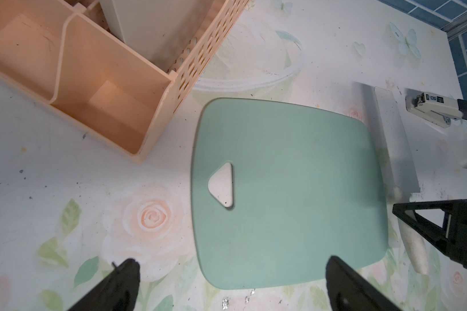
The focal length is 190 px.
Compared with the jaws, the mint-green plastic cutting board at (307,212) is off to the right.
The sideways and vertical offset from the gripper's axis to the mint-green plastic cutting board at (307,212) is 11cm to the right and 13cm down.
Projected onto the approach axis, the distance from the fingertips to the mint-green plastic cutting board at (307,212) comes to 15cm.
